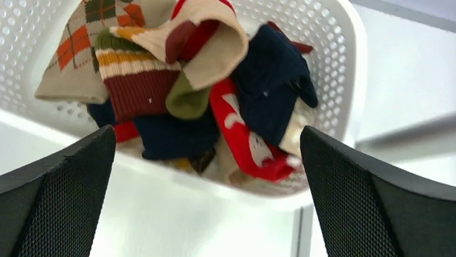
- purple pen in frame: no
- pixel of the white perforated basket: (330, 28)
